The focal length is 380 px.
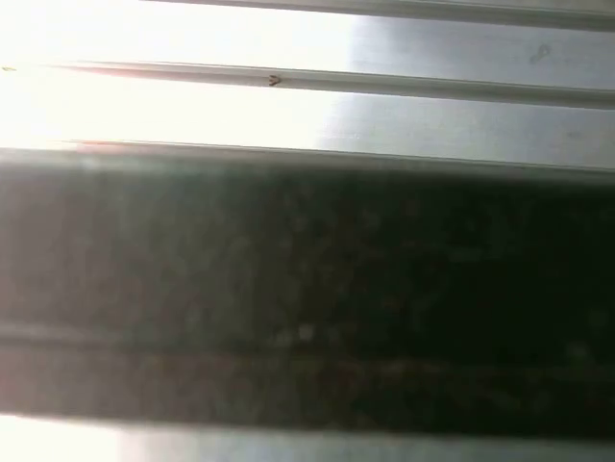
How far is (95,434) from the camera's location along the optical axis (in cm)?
18.9

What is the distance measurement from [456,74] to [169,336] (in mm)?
193

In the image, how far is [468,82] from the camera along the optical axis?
0.189m

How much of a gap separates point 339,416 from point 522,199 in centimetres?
13.9

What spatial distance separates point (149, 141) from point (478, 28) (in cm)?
17.2

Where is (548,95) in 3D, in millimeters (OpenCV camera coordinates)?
(122, -70, 190)

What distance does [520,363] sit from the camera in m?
0.194

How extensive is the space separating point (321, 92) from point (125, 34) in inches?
3.97

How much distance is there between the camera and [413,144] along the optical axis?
0.599 ft

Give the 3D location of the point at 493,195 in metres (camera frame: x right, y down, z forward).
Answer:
(0.093, -0.019, 0.187)

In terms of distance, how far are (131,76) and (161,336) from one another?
129 millimetres

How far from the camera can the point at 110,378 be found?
7.46 inches

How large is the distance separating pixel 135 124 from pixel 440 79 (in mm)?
152

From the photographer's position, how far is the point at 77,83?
0.608ft

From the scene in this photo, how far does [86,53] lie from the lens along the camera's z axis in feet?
0.608

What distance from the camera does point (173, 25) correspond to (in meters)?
0.187

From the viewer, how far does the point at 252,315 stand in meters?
0.188

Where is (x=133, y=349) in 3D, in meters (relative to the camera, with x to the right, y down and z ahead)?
(-0.086, 0.057, 0.188)
